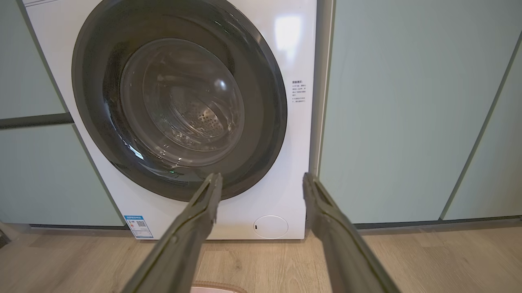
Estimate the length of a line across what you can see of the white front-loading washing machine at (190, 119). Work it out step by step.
Real span ≈ 60.5 cm
Edges: (74, 119), (310, 119)
Apparent span = 310 - 74 = 236 px
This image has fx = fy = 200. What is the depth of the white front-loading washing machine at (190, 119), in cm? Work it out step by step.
Depth = focal length * real span / apparent span = 200 * 60.5 / 236 = 51.3 cm
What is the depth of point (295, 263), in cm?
64.0
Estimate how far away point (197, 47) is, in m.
0.44
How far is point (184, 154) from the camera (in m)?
0.56
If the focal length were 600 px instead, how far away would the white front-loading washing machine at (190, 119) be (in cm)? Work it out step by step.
Depth = focal length * real span / apparent span = 600 * 60.5 / 236 = 153.8 cm
